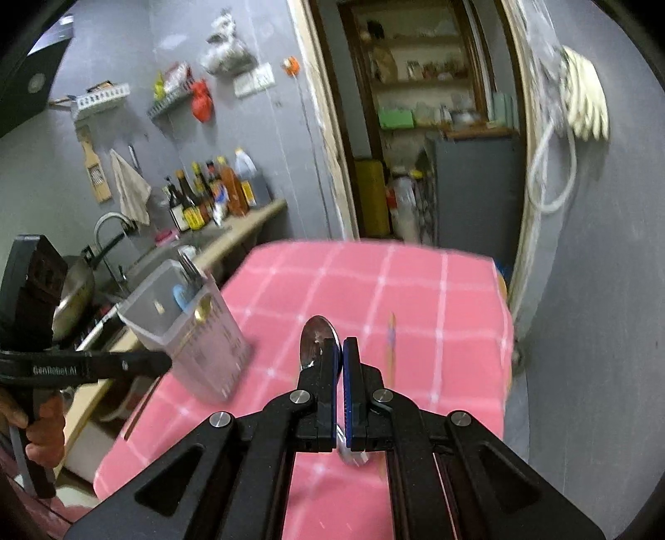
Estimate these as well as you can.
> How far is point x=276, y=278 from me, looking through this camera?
Around 0.475 metres
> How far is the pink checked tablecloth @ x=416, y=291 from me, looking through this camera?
Around 0.393 metres
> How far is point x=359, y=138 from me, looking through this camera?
Around 1.815 metres
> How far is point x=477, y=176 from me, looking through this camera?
Around 0.972 metres
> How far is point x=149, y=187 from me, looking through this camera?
Around 0.800 metres
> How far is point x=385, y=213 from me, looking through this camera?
Around 1.805 metres
